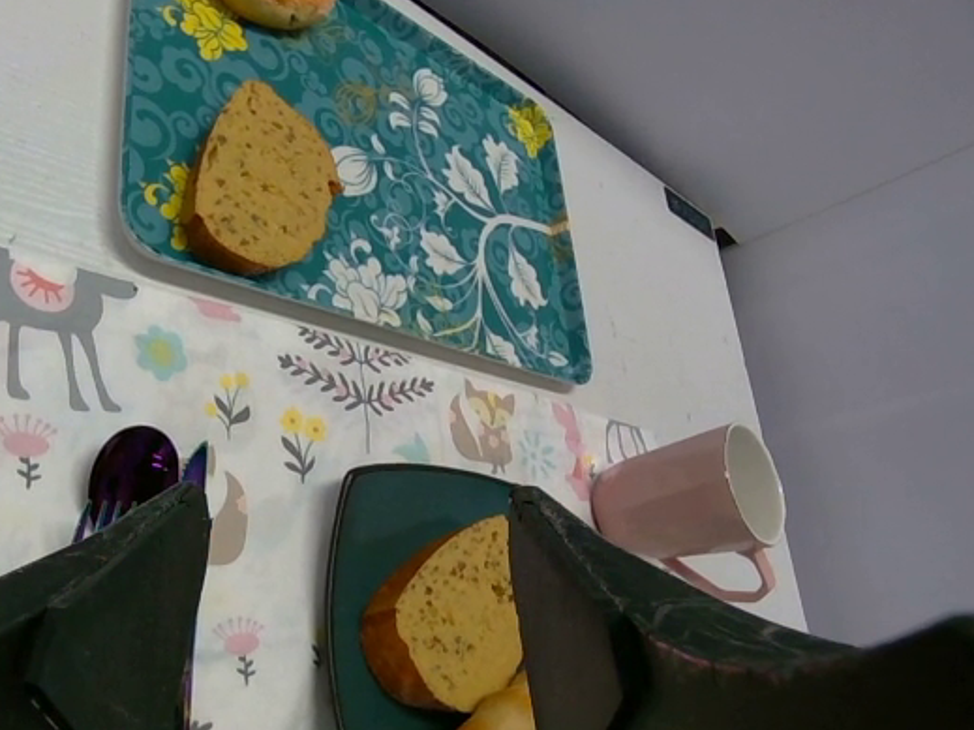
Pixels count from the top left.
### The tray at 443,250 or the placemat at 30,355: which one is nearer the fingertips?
the placemat

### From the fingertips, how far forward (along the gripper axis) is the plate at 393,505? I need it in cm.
13.2 cm

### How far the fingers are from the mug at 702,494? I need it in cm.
38.8 cm

